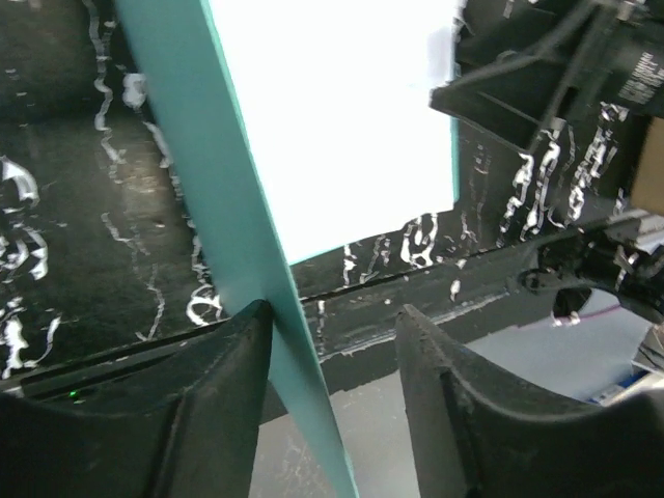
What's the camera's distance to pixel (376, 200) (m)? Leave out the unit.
0.400
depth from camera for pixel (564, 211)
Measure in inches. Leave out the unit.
21.2
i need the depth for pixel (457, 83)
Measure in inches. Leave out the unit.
12.2
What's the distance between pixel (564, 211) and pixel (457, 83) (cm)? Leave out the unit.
31.0
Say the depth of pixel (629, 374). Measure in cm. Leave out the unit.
81.3
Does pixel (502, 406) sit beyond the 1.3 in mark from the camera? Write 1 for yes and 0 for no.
1
